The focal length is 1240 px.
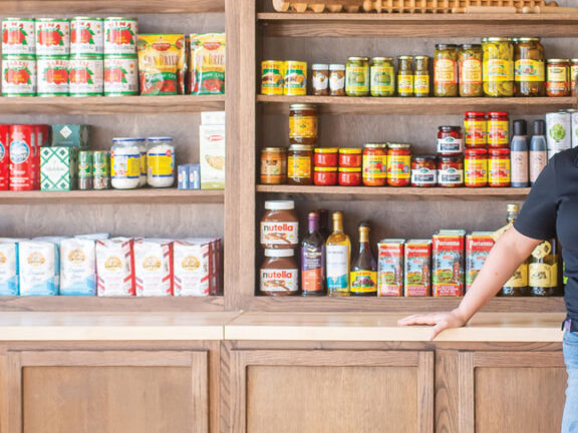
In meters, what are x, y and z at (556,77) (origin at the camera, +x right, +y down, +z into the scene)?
(0.84, -0.43, 3.85)

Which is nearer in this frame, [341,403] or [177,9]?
[341,403]

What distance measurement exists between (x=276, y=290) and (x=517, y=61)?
1.04m

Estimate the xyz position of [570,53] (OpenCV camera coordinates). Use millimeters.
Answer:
(939, -543, 4103)

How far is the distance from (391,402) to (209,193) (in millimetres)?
918

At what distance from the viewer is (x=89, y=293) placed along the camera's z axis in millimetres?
4015

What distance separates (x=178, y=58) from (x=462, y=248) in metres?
1.09

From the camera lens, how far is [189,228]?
4.26 m

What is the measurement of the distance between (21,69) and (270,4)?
0.83 m

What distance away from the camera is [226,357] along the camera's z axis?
3605 mm

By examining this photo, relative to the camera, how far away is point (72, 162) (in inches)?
161

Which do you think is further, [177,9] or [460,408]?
[177,9]

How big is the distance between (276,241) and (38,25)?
102 centimetres

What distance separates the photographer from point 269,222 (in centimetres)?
391

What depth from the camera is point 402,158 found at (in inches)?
154

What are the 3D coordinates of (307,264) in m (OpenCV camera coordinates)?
(0.06, 0.15, 3.91)

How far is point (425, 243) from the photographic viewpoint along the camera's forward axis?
12.7 feet

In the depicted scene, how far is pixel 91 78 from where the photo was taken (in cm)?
401

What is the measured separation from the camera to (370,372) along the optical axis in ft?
11.7

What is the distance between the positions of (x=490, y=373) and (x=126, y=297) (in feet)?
3.97
